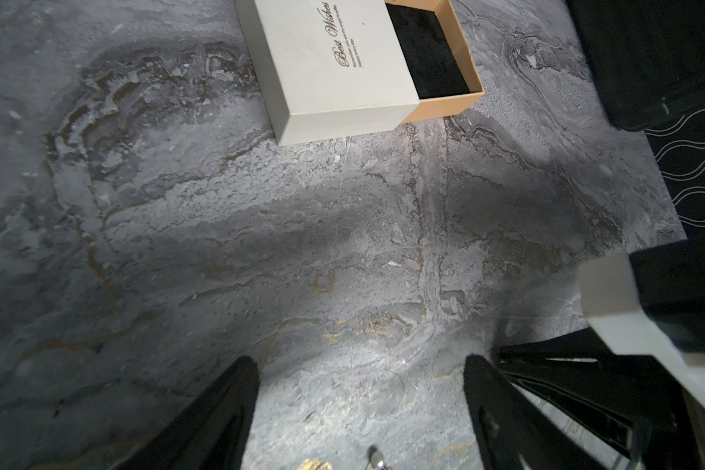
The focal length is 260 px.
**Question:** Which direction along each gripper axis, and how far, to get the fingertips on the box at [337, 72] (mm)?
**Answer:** Left by 14 millimeters; up by 92 millimeters; forward by 110 millimeters.

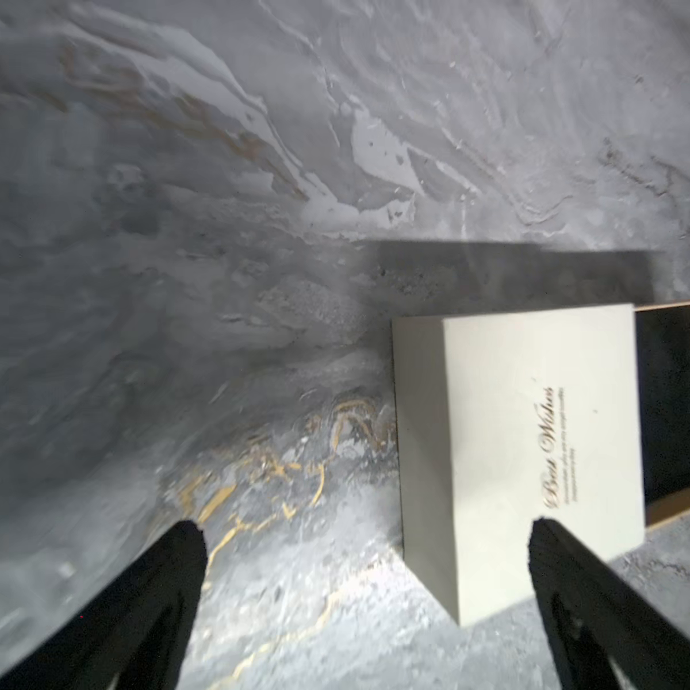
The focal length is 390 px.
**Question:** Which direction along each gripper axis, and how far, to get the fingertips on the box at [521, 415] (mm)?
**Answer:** Right by 51 millimeters; up by 4 millimeters; forward by 41 millimeters.

